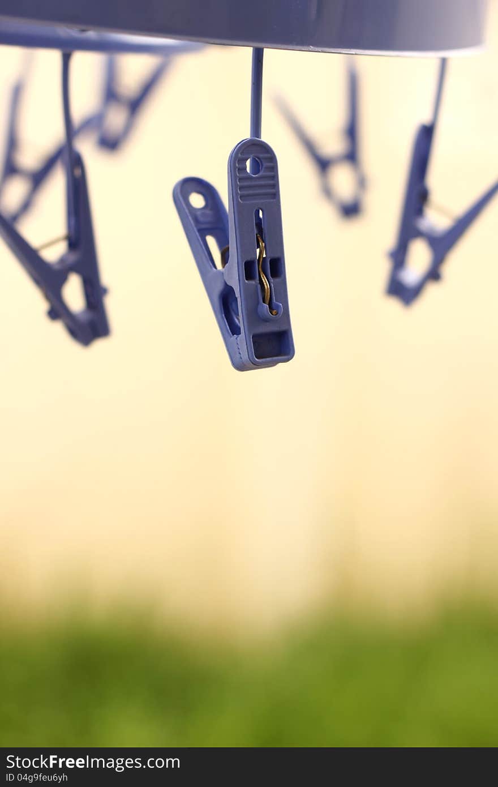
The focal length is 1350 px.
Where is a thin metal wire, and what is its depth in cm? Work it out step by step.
Pixel: (68, 143)
Opposite edges: (65, 52), (73, 242)
Apparent size = √((73 − 65)² + (242 − 52)²) = 190 px
Physical size ≈ 7.5 cm
Depth = focal length × physical size ÷ apparent size = 1350 × 7.5 ÷ 190 = 53.3 cm
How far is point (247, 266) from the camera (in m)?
0.434
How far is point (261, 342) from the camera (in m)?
0.435
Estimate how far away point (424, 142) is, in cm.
57.7
